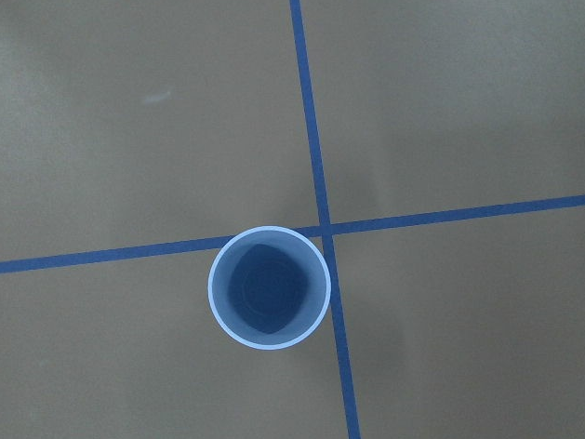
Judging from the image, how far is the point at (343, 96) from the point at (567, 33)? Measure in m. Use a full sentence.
The estimated distance from the point at (567, 33) to the point at (343, 96) is 0.242 meters.
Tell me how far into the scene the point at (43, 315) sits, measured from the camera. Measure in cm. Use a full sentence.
Along the camera's viewing axis, the point at (43, 315) is 37.1 centimeters out.
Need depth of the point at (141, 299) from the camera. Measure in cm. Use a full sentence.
The z-distance from the camera to the point at (141, 299) is 37.7 centimeters.
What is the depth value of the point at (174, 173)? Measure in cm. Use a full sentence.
In camera coordinates, the point at (174, 173) has a depth of 39.6 centimeters.
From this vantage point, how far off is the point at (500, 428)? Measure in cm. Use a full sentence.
In this image, the depth of the point at (500, 428) is roughly 37.2 centimeters.
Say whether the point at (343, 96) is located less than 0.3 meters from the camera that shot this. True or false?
false
